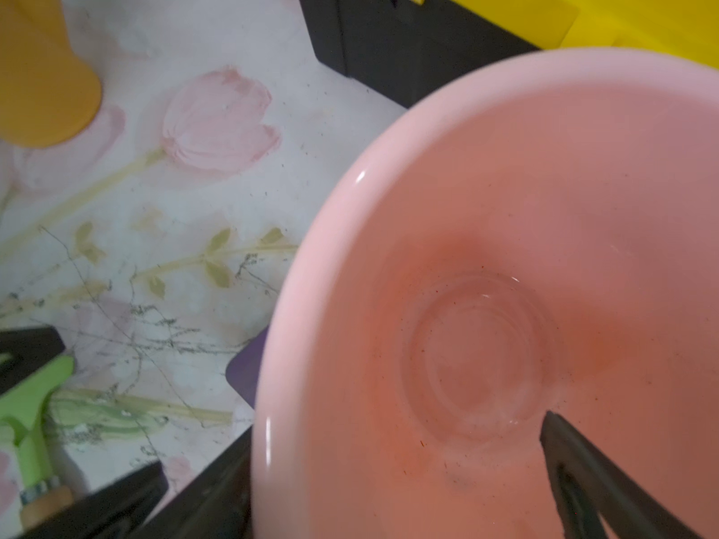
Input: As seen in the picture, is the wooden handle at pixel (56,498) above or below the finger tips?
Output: Below
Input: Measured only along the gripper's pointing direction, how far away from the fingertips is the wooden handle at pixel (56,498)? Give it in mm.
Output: About 53 mm
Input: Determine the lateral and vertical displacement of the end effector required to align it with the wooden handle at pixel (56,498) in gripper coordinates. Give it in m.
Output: Left by 0.239 m / down by 0.139 m
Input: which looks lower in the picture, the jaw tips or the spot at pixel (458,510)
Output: The spot at pixel (458,510)
